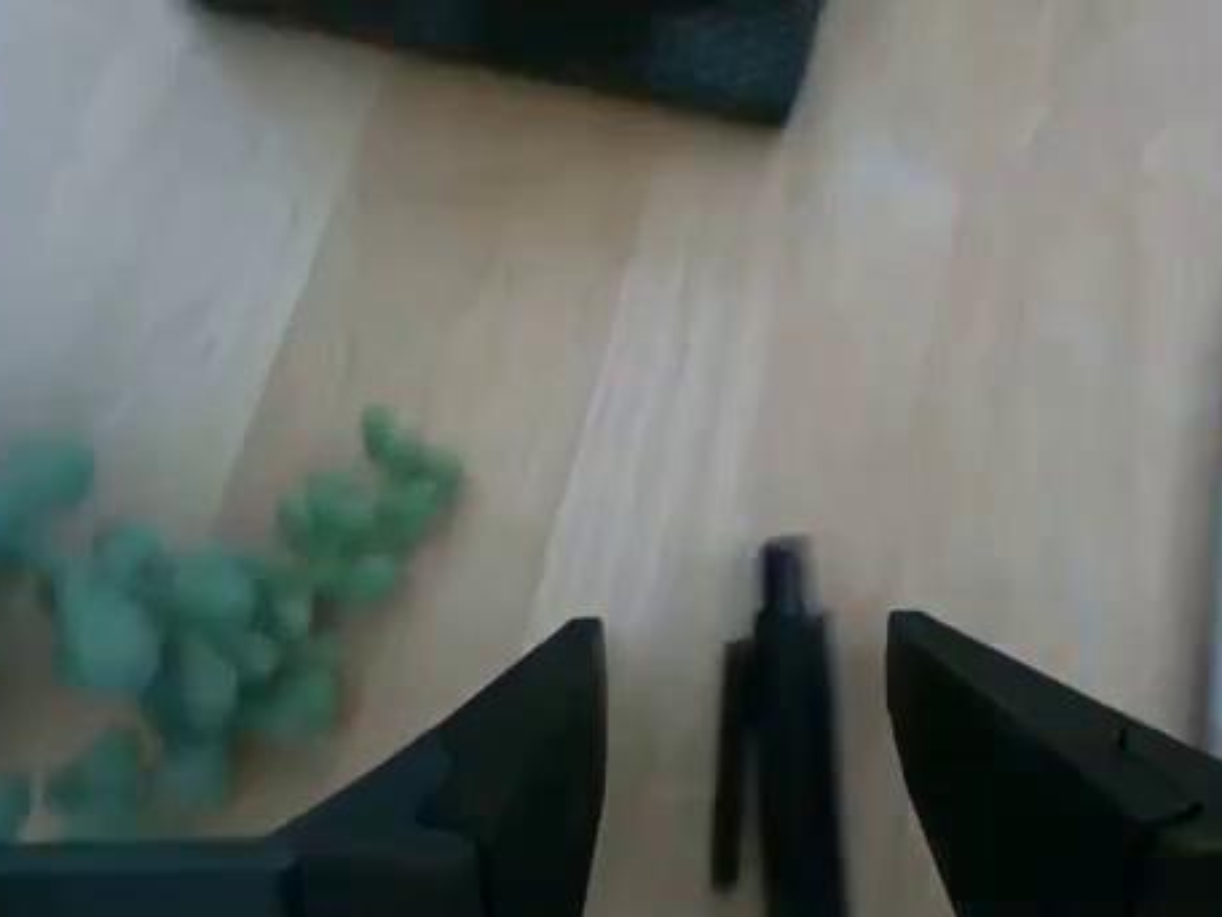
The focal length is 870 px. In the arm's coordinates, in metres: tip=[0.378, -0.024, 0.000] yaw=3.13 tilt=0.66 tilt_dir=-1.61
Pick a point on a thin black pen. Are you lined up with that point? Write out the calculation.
Thin black pen: pixel (786, 738)
Going straight down, the gripper lands at: (734, 646)
Gap right in the picture ≈ 0.006 m
Gap up in the picture ≈ -0.012 m
Picture right, in the arm's axes = (cos(yaw), sin(yaw)) = (cos(3.13), sin(3.13)) = (-1.000, 0.012)
Picture up, in the arm's axes = (-sin(yaw), cos(yaw)) = (-0.012, -1.000)
Move = gap right * picture right + gap up * picture up = 0.006 * (-1.000, 0.012) + (-0.012) * (-0.012, -1.000) = (-0.006, 0.012) m
Goal = tip + move = (0.378, -0.024) + (-0.006, 0.012) = (0.372, -0.012) m
Length of the move = sqrt((-0.006)^2 + 0.012^2) = 0.013 m
Lined up (within 0.02 m)? 0.013 < 0.02, so yes
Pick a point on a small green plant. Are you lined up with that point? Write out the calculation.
Small green plant: pixel (199, 618)
Going straight down, the gripper lands at: (734, 646)
Gap right in the picture ≈ -0.065 m
Gap up in the picture ≈ 0.001 m
Picture right, in the arm's axes = (cos(yaw), sin(yaw)) = (cos(3.13), sin(3.13)) = (-1.000, 0.012)
Picture up, in the arm's axes = (-sin(yaw), cos(yaw)) = (-0.012, -1.000)
Move = gap right * picture right + gap up * picture up = -0.065 * (-1.000, 0.012) + 0.001 * (-0.012, -1.000) = (0.065, -0.002) m
Goal = tip + move = (0.378, -0.024) + (0.065, -0.002) = (0.443, -0.026) m
Length of the move = sqrt(0.065^2 + (-0.002)^2) = 0.065 m
Lined up (within 0.02 m)? 0.065 >= 0.02, so no
